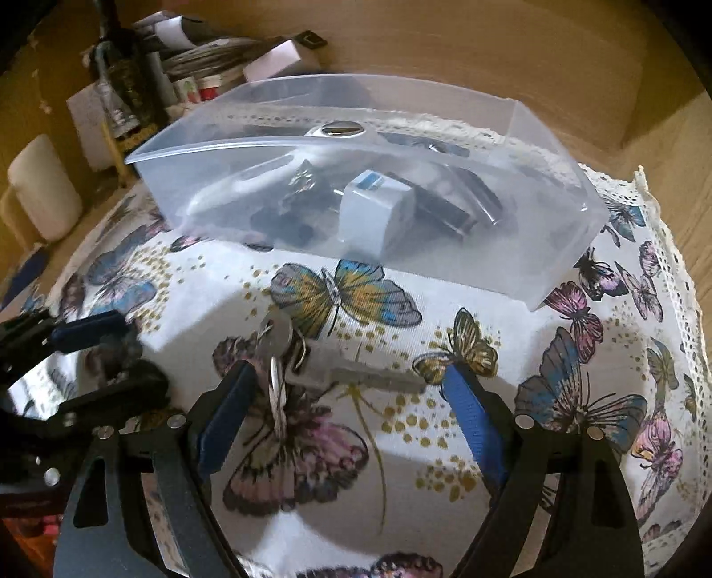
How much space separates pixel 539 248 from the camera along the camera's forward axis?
10.2 centimetres

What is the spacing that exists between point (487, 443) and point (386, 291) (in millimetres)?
90

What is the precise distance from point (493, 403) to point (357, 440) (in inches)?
2.19

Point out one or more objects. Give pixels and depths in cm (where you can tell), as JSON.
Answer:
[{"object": "dark wine bottle", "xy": [129, 89]}, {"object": "clear plastic bin", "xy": [552, 222]}, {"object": "cream cylinder", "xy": [40, 196]}, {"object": "white cube", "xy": [374, 214], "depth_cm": 11.9}]

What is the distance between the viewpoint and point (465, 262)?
0.127 meters

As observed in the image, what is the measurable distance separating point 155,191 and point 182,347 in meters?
0.104

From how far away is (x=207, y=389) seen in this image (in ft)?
0.372

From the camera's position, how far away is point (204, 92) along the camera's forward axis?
224 mm

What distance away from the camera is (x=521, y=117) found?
0.494ft

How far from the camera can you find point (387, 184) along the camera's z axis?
0.103 m

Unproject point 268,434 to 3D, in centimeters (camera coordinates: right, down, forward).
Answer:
(-3.4, 5.9, 10.2)

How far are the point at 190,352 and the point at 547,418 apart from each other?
0.183 meters

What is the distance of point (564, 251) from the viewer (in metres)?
0.096

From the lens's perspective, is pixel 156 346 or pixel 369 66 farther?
pixel 369 66

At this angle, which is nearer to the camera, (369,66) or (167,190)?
(167,190)

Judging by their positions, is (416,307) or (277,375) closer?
(277,375)

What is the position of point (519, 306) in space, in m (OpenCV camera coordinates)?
(0.096, 0.006, 0.134)

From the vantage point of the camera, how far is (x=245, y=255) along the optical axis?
158mm
